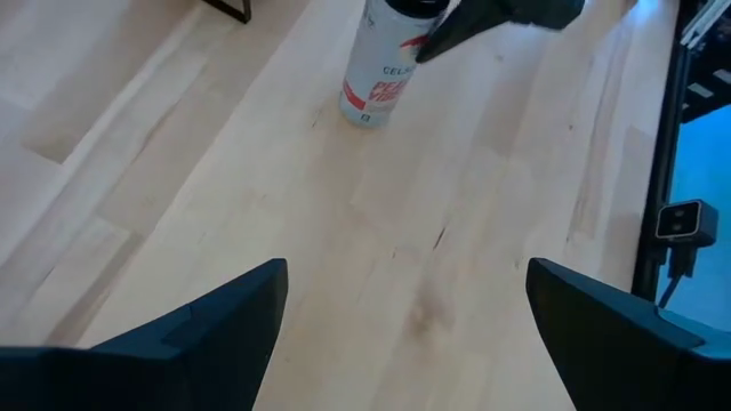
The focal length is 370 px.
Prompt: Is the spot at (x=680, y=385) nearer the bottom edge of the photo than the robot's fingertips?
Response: yes

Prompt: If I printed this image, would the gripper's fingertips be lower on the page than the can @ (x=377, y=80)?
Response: yes

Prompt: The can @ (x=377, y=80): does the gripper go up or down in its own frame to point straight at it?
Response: up

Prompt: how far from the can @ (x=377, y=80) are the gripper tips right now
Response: 231 millimetres

